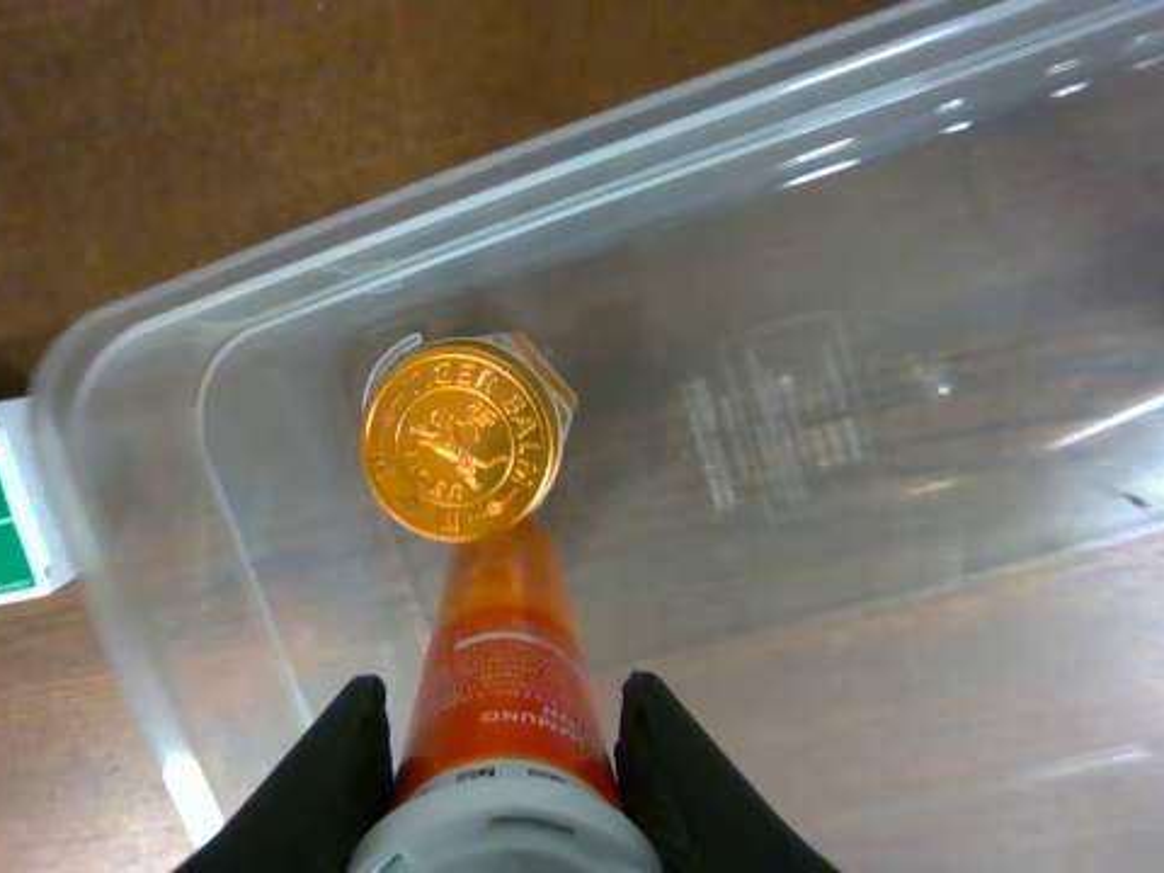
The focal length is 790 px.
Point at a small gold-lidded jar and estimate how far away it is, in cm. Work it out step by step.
Position in the image: (459, 437)
Edges: (360, 437), (566, 437)
Apparent size = 566 - 360 = 206 px
Actual size ≈ 4.2 cm
Depth = focal length · actual size / apparent size = 790 · 4.2 / 206 = 16.1 cm
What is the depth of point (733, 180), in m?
0.196
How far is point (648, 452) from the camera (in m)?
0.210
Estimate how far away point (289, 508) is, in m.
0.223
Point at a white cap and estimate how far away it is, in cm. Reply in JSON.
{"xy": [508, 828], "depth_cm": 6.7}
